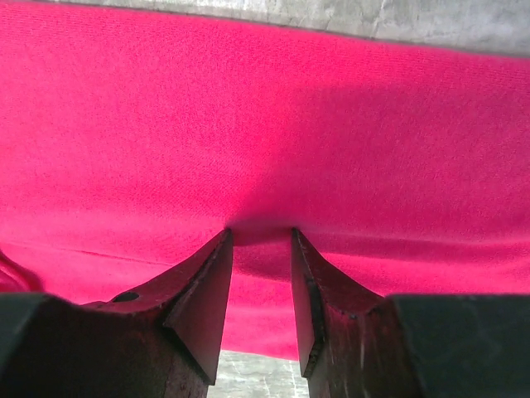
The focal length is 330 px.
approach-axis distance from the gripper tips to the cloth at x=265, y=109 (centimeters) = 1.5
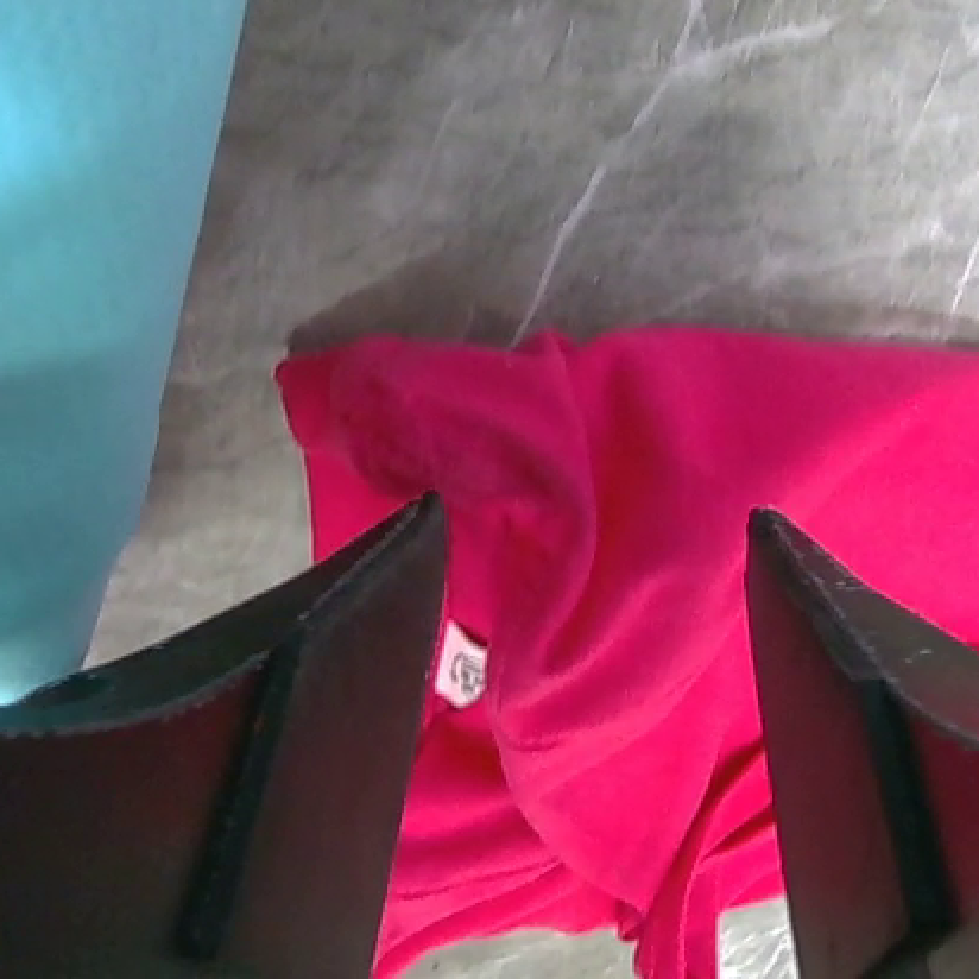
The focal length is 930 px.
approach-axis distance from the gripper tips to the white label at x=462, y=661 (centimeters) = 1.1
